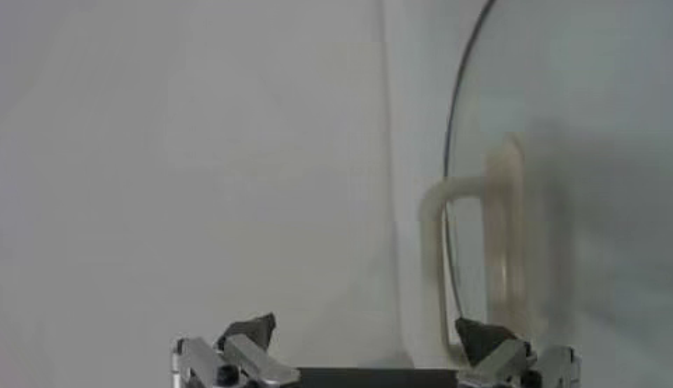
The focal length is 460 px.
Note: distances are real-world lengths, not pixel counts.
The vector from the spot at (640,224) to the spot at (237,102) has a length of 16.1 inches.
Between the spot at (301,25) and the spot at (591,186), the one closer to the camera is the spot at (591,186).
The distance from the camera to the spot at (497,114) comes out to 10.2 inches.
